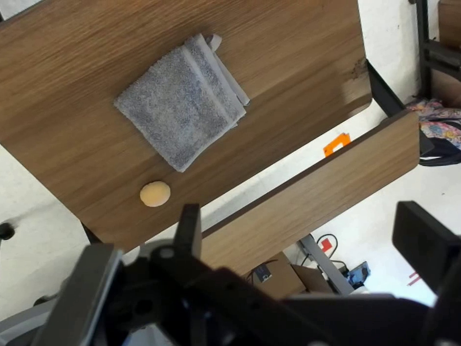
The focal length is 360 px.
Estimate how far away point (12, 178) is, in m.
1.27
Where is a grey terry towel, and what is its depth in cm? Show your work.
Position in the image: (183, 103)
Edges: (146, 138), (225, 67)
Apparent size = sqrt((225 - 146)^2 + (138 - 67)^2) = 106 px
Actual size ≈ 17.5 cm
Depth = focal length * actual size / apparent size = 360 * 17.5 / 106 = 59.4 cm
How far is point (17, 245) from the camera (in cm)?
141.3
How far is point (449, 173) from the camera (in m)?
2.23
